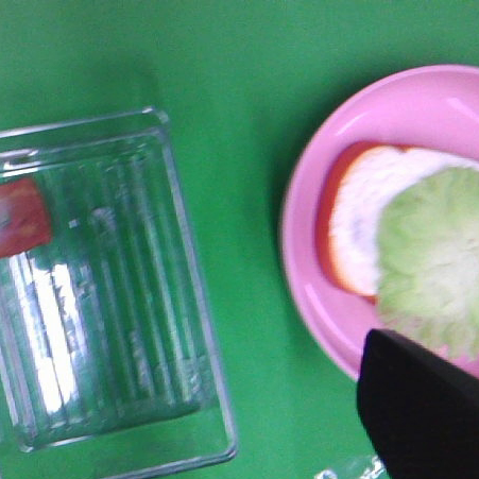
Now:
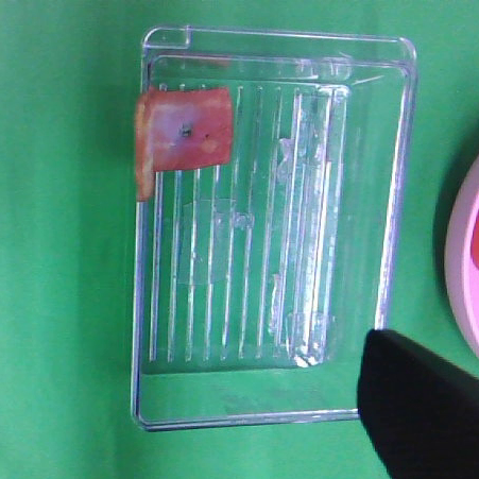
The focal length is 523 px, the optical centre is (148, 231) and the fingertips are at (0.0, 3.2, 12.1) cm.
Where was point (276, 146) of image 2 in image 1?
[95, 215]
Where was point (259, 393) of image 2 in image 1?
[134, 451]
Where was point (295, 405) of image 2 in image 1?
[165, 457]
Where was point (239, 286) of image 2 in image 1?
[99, 349]
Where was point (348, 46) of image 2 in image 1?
[101, 125]
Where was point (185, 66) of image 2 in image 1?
out of view
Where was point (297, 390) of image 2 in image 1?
[172, 440]
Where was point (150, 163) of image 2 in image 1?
out of view
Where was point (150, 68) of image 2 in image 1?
out of view
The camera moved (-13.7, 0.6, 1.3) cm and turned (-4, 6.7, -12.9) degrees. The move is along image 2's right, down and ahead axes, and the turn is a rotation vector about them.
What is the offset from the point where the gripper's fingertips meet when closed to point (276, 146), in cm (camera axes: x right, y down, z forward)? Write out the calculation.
Same point in image 1: (95, 215)
Lens distortion: small
Corrected for the turn = (95, 215) rotated by (4, -6.7, 12.9) degrees = (41, 159)
Disparity in x = 41 - 276 = -235 px
Pixels from centre = 41 - 148 = -107 px
Depth = (focal length × move right - pixels from centre × move ahead) / disparity = (523 × (-13.7) - (-107) × 1.3) / (-235) = (-7165.1 - (-139.1)) / (-235) = -7026 / (-235) = 29.9 cm
Right of the camera = (x - centre x) × depth / focal length = (276 - 148) × 29.9 / 523 = 7.3 cm
Down from the camera = (y - centre y) × depth / focal length = (146 - 231) × 29.9 / 523 = -4.9 cm
From the fingertips = (right, down, depth) - fingertips = (7.3, -4.9, 29.9) - (0.0, 3.2, 12.1) = (7.3, -8.1, 17.8) cm
Between the fingers? no
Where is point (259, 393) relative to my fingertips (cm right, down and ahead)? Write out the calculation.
Same point in image 1: (134, 451)
Lens distortion: small
Corrected for the turn = (134, 451) rotated by (4, -6.7, 12.9) degrees = (30, 397)
Disparity in x = 30 - 259 = -229 px
Pixels from centre = 30 - 148 = -118 px
Depth = (focal length × move right - pixels from centre × move ahead) / disparity = (523 × (-13.7) - (-118) × 1.3) / (-229) = (-7165.1 - (-153.4)) / (-229) = -7011.7 / (-229) = 30.6 cm
Right of the camera = (x - centre x) × depth / focal length = (259 - 148) × 30.6 / 523 = 6.5 cm
Down from the camera = (y - centre y) × depth / focal length = (393 - 231) × 30.6 / 523 = 9.5 cm
From the fingertips = (right, down, depth) - fingertips = (6.5, 9.5, 30.6) - (0.0, 3.2, 12.1) = (6.5, 6.3, 18.5) cm
Between the fingers? no
